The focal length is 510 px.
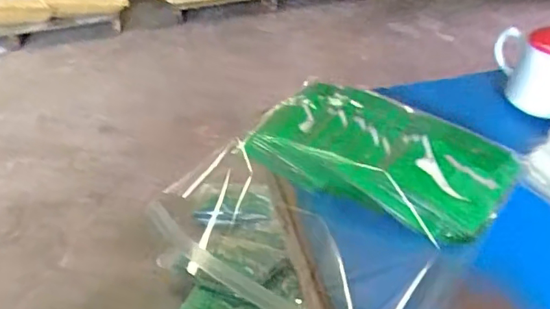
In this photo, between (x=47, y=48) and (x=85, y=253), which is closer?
(x=85, y=253)

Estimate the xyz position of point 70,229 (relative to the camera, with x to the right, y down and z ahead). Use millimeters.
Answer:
(-645, 236, 1611)

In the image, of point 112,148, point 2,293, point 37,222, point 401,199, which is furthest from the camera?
point 112,148

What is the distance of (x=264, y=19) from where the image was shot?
9.052 feet

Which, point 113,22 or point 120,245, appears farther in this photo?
point 113,22

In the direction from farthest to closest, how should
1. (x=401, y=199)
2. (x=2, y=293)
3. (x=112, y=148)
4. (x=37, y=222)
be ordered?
(x=112, y=148) > (x=37, y=222) > (x=2, y=293) > (x=401, y=199)

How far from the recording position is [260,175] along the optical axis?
155.8cm

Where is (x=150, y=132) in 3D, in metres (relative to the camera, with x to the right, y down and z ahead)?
(-0.472, -0.085, 1.944)

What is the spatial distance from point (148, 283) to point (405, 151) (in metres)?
1.058

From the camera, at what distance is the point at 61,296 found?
139.9cm

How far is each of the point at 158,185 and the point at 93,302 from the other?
469mm

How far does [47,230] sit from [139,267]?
1.180ft

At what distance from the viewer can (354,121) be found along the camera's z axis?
1.921ft

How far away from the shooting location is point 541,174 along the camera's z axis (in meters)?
0.551

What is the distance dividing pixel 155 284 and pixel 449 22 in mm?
1566

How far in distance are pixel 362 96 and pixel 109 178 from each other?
1.362 m

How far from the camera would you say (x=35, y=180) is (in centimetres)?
184.3

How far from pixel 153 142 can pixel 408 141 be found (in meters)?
1.463

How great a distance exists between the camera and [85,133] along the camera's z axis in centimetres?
200.3

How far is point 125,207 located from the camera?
5.464 ft

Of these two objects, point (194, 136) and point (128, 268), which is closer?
point (128, 268)

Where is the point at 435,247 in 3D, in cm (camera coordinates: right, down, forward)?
(15.6, 9.0, 49.6)

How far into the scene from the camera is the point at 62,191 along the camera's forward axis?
5.763 ft
